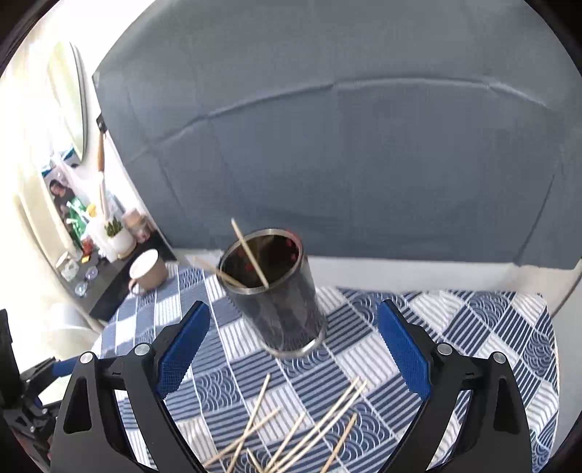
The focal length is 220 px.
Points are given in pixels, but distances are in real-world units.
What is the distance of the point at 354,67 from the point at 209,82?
0.216m

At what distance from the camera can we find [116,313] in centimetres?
45.7

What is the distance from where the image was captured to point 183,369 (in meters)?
0.076

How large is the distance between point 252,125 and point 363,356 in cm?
37.6

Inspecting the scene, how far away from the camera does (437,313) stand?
0.946 feet

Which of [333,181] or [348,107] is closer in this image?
[348,107]

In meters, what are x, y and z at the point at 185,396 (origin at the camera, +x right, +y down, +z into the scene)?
(-0.173, 0.254, 0.274)

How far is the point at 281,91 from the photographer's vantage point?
0.827ft

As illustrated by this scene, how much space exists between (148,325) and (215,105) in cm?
46.7

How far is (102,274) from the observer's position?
20.49 inches

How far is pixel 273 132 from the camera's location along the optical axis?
0.299 meters

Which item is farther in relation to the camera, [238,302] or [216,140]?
[216,140]

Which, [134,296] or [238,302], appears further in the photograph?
[134,296]

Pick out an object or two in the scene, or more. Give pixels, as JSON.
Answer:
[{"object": "sticks", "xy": [310, 435]}]

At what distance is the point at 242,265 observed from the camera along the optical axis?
11.33 inches

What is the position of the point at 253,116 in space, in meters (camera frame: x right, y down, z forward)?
(-0.055, -0.184, 0.291)

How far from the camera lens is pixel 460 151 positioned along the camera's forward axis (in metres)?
0.215

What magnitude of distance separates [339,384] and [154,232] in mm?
651
